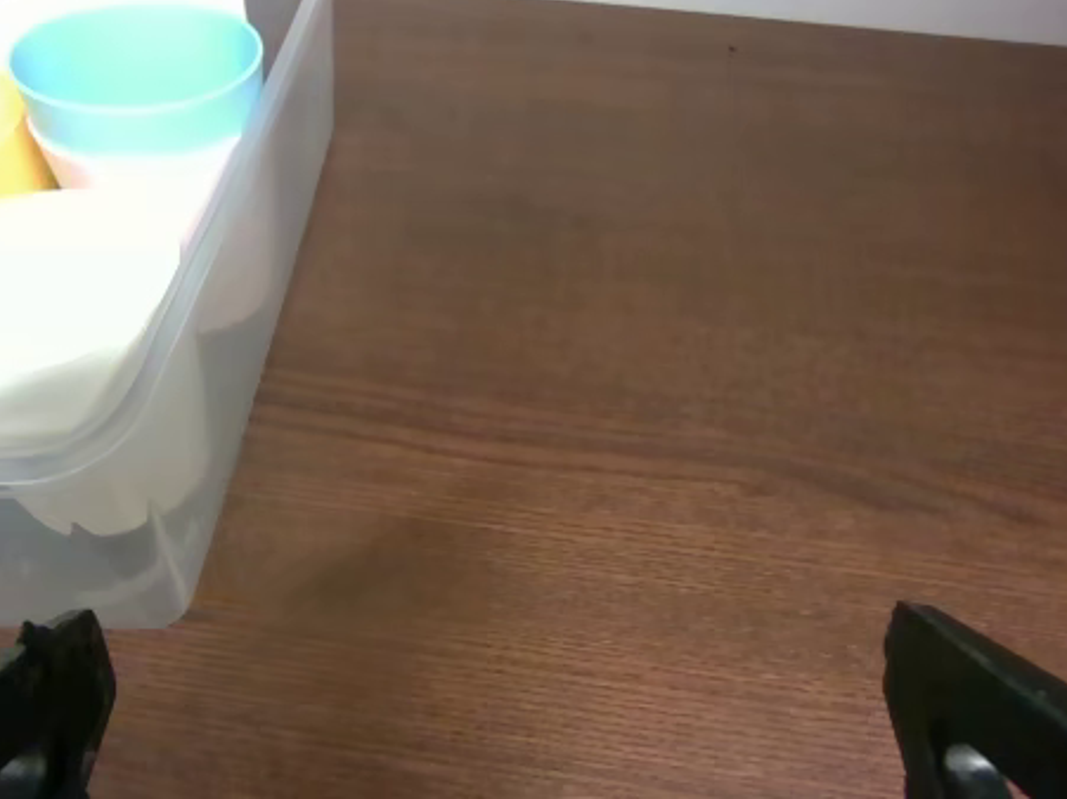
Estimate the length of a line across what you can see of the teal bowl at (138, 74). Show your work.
Real size ~ 7.4 cm
Edge pixels: (13, 78), (261, 78)
Apparent size = 261 - 13 = 248 px
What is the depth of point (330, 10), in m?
0.350
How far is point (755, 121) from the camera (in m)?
0.454
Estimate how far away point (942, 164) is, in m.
0.432
